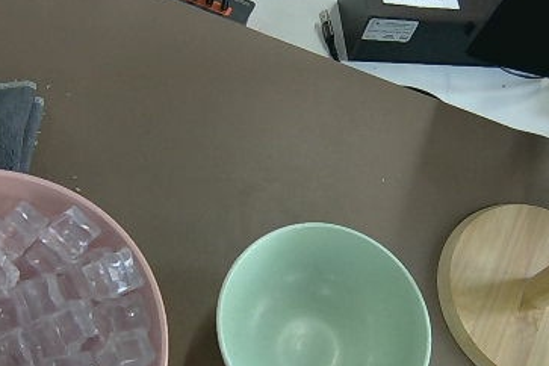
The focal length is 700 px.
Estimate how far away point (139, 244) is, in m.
0.48
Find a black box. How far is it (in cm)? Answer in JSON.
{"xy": [395, 31], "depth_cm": 68.5}
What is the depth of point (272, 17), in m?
0.71
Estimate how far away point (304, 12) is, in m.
0.73
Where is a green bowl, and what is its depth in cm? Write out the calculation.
Location: (321, 313)
Edges: (225, 362), (421, 297)
Apparent size = √((421 − 225)² + (362 − 297)²) = 206 px
Physical size ≈ 13.3 cm
Depth = focal length × physical size ÷ apparent size = 700 × 13.3 ÷ 206 = 45.2 cm
